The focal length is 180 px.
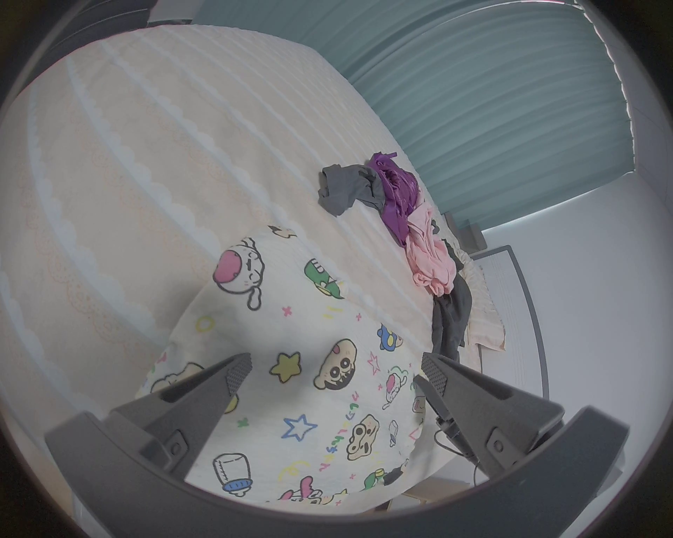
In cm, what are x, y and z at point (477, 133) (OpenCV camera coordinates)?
(102.7, -98.8, 91.0)

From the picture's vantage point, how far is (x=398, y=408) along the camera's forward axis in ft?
0.599

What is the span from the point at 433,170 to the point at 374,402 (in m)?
1.635

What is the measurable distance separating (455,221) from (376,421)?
199.4cm

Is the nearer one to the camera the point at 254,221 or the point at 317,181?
the point at 254,221

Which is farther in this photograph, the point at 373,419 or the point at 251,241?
the point at 373,419

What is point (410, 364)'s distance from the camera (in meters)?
0.232

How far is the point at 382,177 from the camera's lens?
353 millimetres

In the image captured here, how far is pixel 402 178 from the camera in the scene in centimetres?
38.6

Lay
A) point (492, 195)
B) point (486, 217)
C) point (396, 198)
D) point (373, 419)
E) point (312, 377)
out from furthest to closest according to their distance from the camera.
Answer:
1. point (486, 217)
2. point (492, 195)
3. point (396, 198)
4. point (373, 419)
5. point (312, 377)

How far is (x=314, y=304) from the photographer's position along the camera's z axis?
0.140 metres

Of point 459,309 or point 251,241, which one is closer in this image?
point 251,241

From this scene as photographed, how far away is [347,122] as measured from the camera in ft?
1.432

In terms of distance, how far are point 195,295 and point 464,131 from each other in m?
1.670

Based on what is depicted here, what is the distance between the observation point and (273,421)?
0.091m

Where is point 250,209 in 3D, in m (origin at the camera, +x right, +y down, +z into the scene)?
(-0.084, -0.059, 0.164)

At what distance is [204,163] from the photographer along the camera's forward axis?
13.7cm

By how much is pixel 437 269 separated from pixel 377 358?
0.962ft

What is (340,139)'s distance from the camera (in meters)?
0.359

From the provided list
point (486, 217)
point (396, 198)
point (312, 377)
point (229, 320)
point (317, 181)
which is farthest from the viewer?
point (486, 217)

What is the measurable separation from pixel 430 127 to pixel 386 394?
1564 millimetres

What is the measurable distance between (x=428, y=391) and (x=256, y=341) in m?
0.240

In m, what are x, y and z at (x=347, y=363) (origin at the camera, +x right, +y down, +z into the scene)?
(0.010, 0.084, 0.150)
